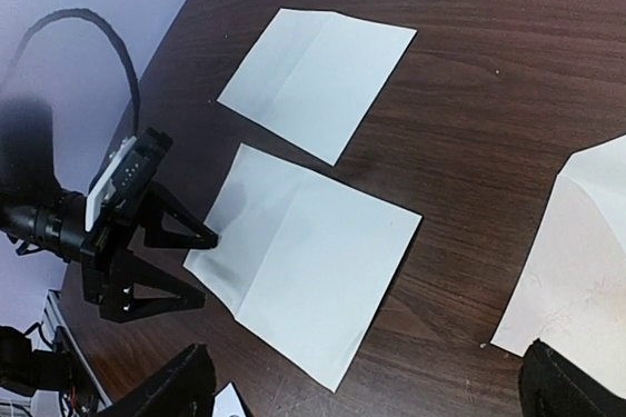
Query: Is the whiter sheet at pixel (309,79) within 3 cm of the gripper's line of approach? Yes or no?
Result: No.
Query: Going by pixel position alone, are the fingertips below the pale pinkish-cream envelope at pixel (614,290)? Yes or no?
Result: Yes.
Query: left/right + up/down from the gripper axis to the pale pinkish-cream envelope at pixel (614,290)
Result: Right by 14.4 cm, then down by 4.7 cm.
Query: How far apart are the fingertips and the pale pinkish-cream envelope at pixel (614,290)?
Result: Approx. 16.8 cm.
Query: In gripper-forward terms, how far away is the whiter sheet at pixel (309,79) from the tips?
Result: Approx. 29.9 cm.
